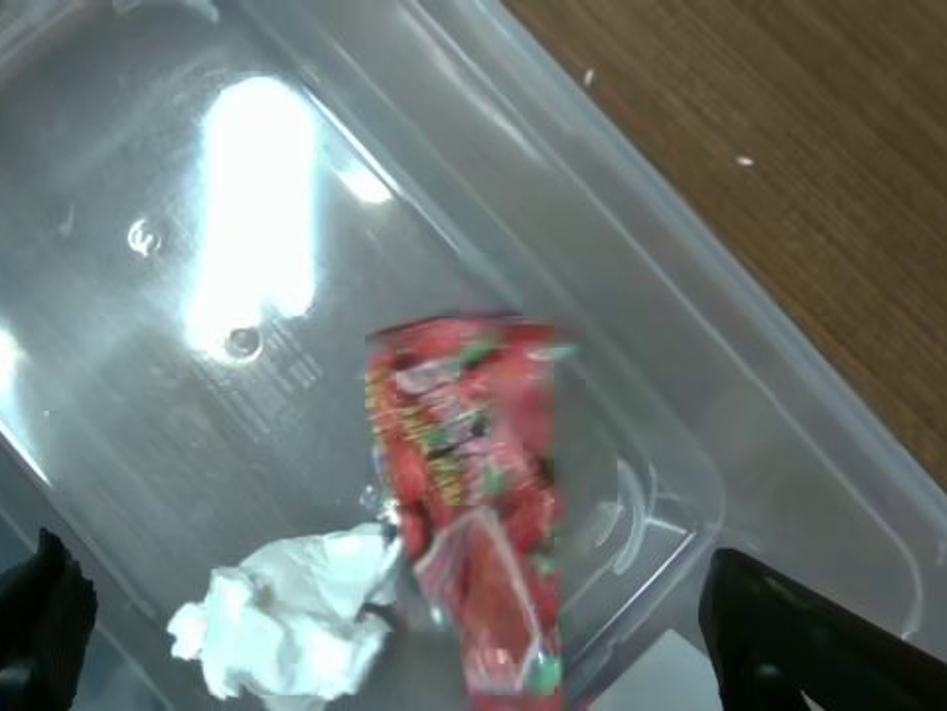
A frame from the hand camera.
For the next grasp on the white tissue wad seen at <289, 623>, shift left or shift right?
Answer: Left.
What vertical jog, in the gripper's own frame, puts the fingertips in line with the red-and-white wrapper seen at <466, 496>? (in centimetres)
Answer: 4.4 cm down.
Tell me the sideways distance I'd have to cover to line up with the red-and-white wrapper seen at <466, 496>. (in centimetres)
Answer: 2.0 cm right.
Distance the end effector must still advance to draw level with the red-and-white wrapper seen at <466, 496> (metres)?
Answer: Approximately 0.076 m.
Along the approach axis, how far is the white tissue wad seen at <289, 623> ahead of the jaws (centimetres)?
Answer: Approximately 5.5 cm.
